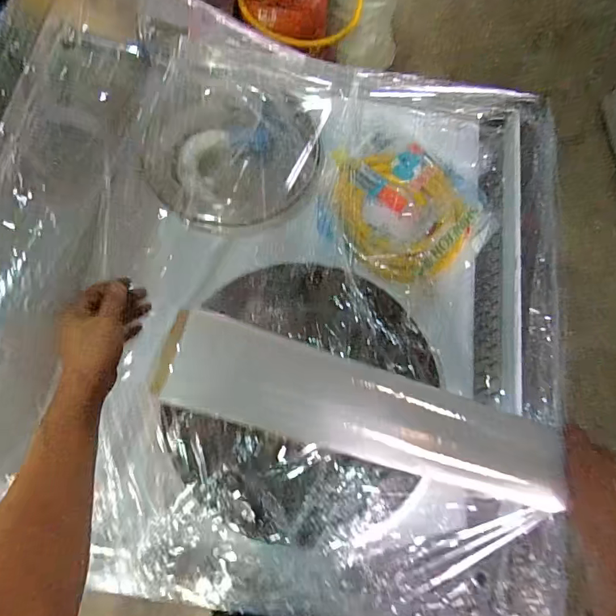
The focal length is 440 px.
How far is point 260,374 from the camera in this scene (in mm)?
580

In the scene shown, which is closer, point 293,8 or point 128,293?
point 128,293

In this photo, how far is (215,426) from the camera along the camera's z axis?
1.891 ft

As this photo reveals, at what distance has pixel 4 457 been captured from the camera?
49.8 centimetres

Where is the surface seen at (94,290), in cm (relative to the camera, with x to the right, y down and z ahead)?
(-24.6, -2.0, 50.9)

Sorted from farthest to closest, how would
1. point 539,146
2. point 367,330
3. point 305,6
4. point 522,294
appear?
point 305,6 → point 539,146 → point 522,294 → point 367,330

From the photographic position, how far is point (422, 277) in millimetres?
707

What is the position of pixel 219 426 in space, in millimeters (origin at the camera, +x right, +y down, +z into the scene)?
(-116, 154, 576)

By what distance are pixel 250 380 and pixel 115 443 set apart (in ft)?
0.617

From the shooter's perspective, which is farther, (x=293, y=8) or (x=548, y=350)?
(x=293, y=8)

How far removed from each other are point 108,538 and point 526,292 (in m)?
0.699

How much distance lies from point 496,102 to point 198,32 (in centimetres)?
55.1

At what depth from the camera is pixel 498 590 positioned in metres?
0.577

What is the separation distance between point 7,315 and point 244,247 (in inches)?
13.80

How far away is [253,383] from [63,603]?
297 mm

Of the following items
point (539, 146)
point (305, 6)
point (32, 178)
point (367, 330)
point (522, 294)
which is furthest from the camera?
point (305, 6)

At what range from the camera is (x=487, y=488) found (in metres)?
0.563

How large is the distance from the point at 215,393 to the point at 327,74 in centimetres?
61.7

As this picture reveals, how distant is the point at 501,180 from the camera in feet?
2.735

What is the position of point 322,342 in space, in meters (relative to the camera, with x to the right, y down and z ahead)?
(0.020, 0.049, 0.626)

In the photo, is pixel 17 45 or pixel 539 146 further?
pixel 539 146

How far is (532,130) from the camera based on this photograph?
2.714ft

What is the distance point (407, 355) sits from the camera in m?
0.624
